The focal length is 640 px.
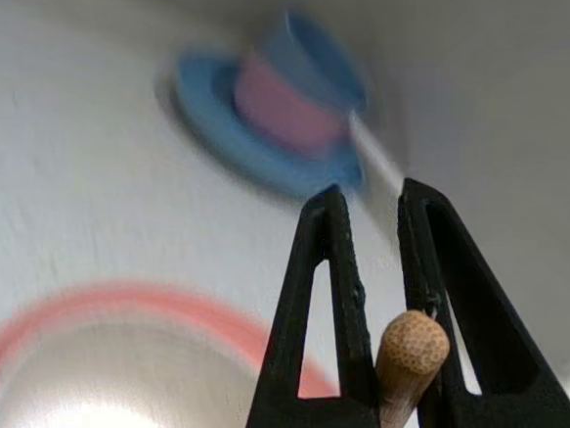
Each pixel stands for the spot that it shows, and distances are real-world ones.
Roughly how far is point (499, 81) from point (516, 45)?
33 millimetres

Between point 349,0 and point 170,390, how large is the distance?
0.509 metres

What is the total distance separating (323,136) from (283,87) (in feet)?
0.184

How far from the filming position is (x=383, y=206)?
0.586 metres

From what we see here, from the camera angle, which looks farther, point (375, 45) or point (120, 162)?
point (375, 45)

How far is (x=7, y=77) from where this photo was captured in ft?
1.377

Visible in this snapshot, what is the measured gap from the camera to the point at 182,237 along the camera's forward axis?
403 millimetres

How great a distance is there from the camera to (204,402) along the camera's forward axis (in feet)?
0.885

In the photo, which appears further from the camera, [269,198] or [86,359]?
[269,198]

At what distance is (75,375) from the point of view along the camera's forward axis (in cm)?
24.8

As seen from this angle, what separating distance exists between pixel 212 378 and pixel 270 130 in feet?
1.064

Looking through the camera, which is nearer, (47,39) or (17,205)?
(17,205)

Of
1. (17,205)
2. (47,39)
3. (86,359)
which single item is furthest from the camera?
(47,39)

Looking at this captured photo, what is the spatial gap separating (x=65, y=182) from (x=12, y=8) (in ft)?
0.615

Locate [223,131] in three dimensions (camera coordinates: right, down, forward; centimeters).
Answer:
(-4.8, -6.4, 50.7)

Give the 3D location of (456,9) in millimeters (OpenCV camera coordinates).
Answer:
(161, -192, 596)

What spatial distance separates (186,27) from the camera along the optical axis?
0.630 m

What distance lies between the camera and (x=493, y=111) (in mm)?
548

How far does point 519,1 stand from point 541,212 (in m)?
0.189

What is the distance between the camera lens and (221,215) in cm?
45.0

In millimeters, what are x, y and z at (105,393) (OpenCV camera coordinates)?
(-73, 73, 261)

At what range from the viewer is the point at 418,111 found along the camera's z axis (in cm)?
61.0

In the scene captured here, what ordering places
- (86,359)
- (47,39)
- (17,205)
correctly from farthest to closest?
(47,39) > (17,205) > (86,359)
